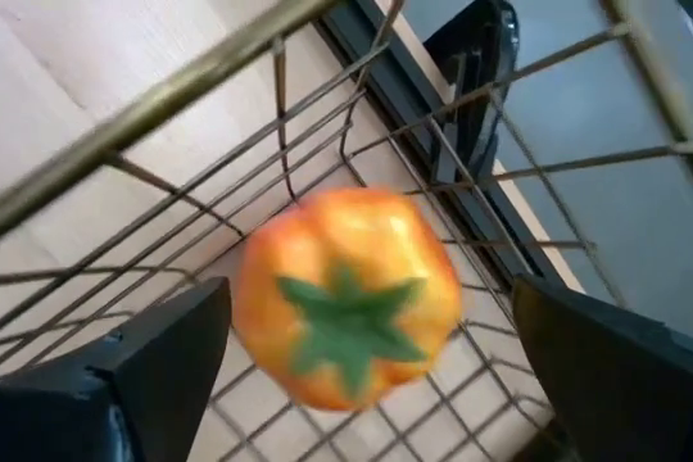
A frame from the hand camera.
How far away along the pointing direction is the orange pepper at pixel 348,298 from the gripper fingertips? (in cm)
0.6 cm.
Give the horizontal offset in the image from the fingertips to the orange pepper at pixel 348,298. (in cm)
0.5 cm left.
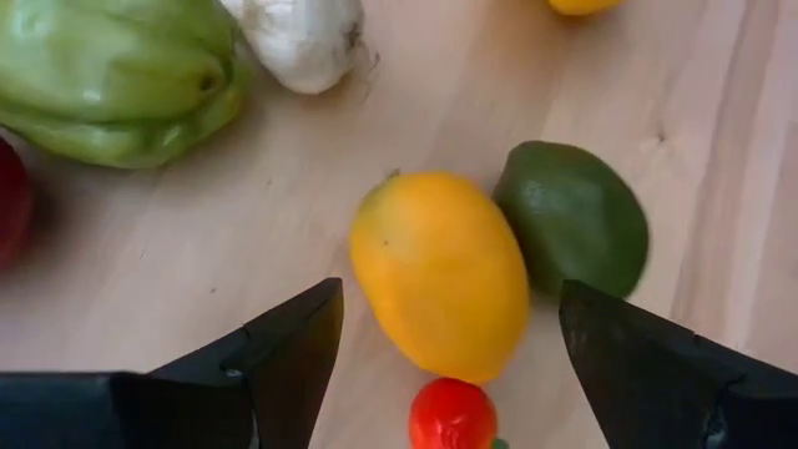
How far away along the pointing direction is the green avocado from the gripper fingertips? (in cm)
3.4 cm.
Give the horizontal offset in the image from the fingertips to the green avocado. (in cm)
4.9 cm right.
